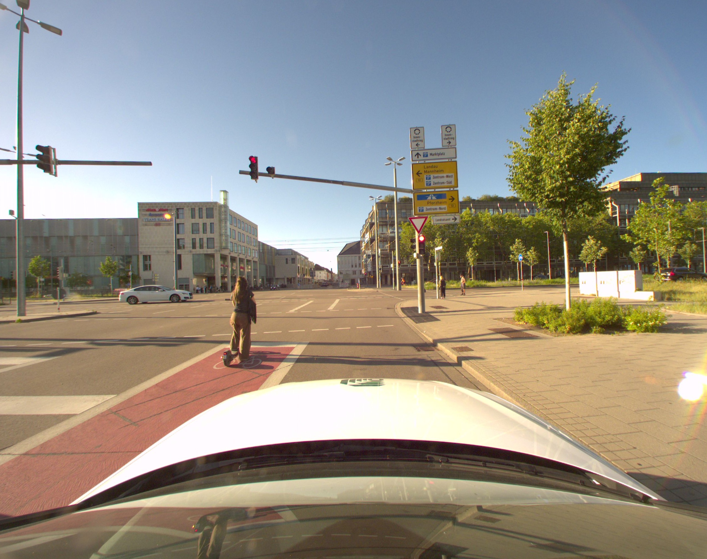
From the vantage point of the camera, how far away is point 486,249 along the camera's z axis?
57621mm

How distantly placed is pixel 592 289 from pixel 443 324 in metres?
13.4

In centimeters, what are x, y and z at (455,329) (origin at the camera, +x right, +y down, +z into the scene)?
(274, 143, 744)

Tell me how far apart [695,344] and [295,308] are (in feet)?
44.8

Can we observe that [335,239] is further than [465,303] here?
Yes

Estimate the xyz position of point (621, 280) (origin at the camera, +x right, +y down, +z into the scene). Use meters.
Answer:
(13.77, 0.15, 13.84)

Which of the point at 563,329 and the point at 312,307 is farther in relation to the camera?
the point at 312,307

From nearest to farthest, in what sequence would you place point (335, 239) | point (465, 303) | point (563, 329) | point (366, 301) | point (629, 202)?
1. point (563, 329)
2. point (465, 303)
3. point (366, 301)
4. point (335, 239)
5. point (629, 202)

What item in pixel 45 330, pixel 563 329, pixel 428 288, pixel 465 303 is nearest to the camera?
pixel 563 329

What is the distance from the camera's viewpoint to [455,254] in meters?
59.4

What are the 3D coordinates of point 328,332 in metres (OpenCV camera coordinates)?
(-0.86, 1.56, 7.71)

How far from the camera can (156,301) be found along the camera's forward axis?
20.9 metres

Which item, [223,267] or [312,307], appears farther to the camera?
[223,267]

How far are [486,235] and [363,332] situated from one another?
56688mm

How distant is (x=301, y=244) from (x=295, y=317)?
27.2 metres

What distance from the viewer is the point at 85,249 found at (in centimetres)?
5942

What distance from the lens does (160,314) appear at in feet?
42.3

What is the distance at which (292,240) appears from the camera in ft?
111

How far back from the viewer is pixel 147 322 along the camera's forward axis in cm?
1021

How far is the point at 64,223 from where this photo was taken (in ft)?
194

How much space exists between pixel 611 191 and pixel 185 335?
1222cm

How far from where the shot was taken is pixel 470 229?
58.0 metres

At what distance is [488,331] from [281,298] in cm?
1885
